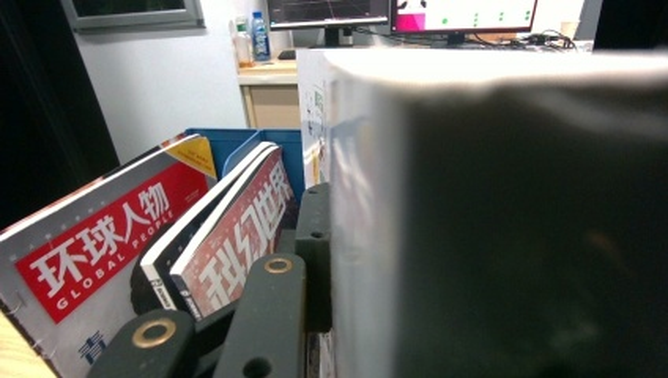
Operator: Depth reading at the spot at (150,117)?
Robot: Roughly 1.64 m from the viewpoint.
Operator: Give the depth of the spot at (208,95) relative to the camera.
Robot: 1.53 m or so.
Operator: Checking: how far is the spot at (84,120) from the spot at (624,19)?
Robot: It comes to 1.88 m.
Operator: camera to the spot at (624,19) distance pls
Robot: 0.87 m or so.
